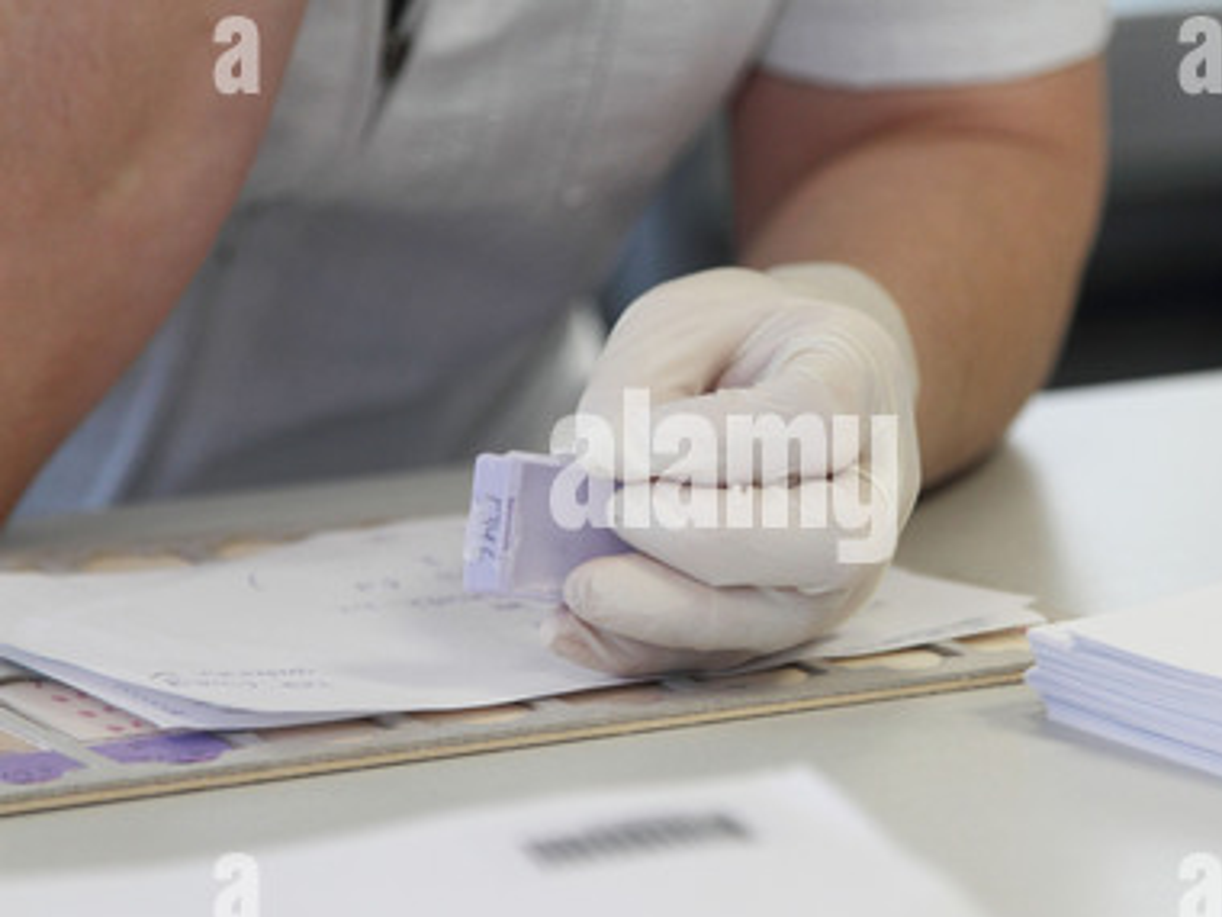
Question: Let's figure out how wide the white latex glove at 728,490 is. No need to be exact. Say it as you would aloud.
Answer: nine centimetres

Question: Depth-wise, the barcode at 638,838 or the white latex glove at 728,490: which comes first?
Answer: the barcode

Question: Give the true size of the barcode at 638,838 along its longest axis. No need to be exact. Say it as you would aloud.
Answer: five centimetres

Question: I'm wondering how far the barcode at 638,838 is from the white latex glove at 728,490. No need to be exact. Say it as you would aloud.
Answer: eighteen centimetres

